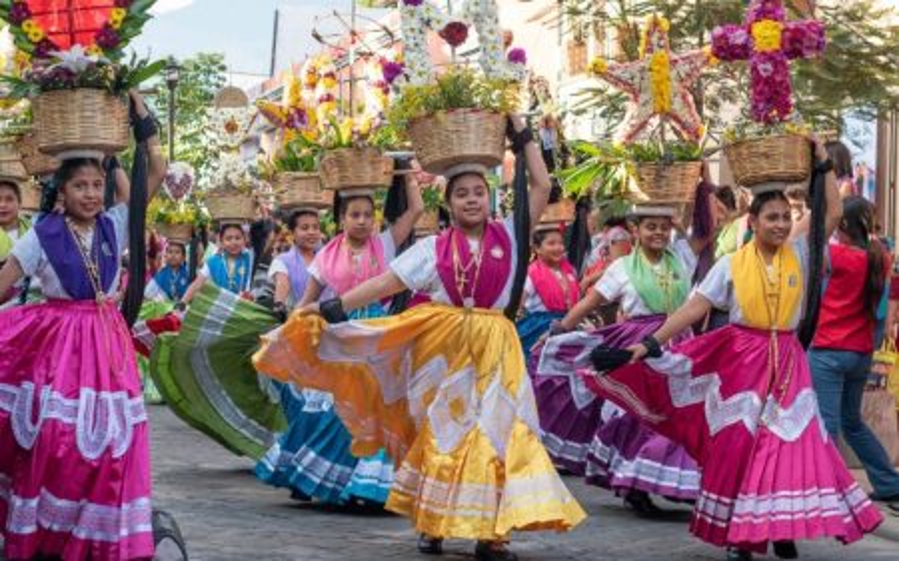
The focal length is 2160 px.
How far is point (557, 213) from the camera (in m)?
14.86
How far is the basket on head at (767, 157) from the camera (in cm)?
987.5
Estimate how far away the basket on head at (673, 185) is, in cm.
1150.8
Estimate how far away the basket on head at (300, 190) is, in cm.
1333.6
